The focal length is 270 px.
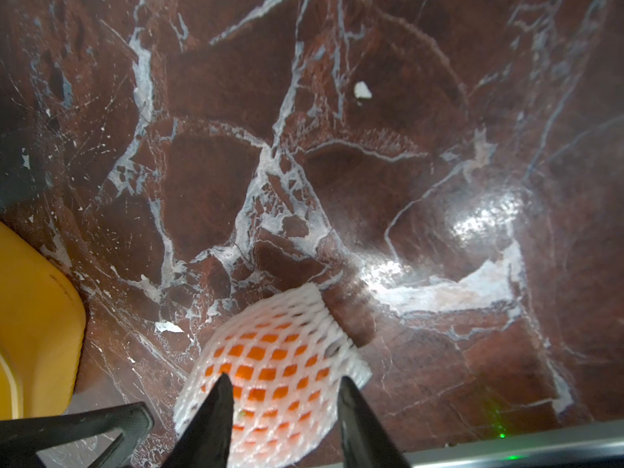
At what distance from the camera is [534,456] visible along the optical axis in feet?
0.499

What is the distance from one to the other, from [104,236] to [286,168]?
0.506 feet

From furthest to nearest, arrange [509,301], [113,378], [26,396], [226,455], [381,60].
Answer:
[113,378], [26,396], [509,301], [381,60], [226,455]

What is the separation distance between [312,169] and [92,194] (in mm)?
160

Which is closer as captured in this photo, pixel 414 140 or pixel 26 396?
pixel 414 140

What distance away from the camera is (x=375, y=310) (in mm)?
149

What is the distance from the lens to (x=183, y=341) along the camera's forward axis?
0.663 feet

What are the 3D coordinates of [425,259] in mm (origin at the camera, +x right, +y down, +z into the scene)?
(52, 11, 133)

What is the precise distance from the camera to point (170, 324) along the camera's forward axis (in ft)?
0.654

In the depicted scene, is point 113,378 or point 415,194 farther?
point 113,378

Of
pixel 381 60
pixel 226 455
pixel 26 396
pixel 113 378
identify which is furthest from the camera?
pixel 113 378

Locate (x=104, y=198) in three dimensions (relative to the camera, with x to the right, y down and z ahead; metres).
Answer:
(-0.144, -0.023, 0.171)

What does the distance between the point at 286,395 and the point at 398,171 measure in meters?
0.107

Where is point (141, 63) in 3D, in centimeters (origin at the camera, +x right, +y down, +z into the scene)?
(-9.0, -8.3, 13.2)

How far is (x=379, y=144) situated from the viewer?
12.0 cm

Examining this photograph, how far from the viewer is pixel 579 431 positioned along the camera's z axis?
0.144m

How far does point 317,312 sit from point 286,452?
0.061 m

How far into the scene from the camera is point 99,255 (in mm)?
194

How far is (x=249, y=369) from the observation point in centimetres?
12.4

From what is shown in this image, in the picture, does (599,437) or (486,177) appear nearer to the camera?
(486,177)

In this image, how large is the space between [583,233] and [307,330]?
4.58 inches

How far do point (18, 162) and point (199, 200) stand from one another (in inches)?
6.44

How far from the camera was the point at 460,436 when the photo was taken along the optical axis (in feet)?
0.538
